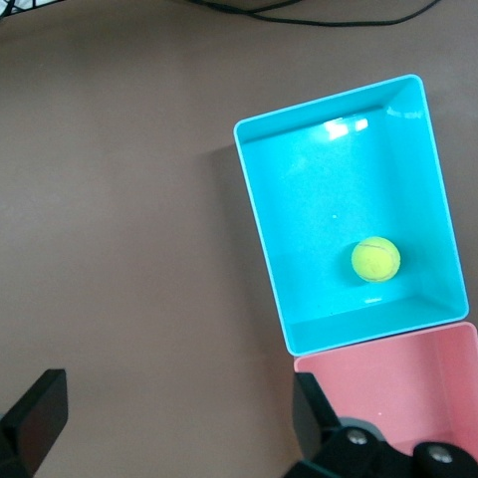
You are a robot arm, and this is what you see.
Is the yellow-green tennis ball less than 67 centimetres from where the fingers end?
yes
